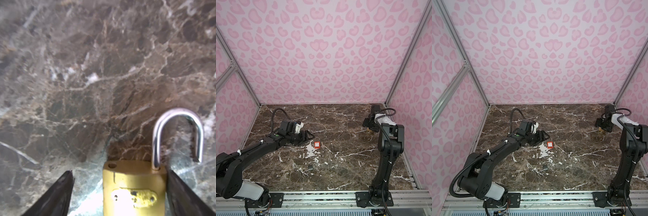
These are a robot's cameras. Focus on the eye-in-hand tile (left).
I'd like the distance from the camera to the brass padlock near <133, 187>.
Answer: 3.2 inches
Quick one: lateral offset from the jaws to the brass padlock near <133, 187>?
Answer: 0.4 inches to the right
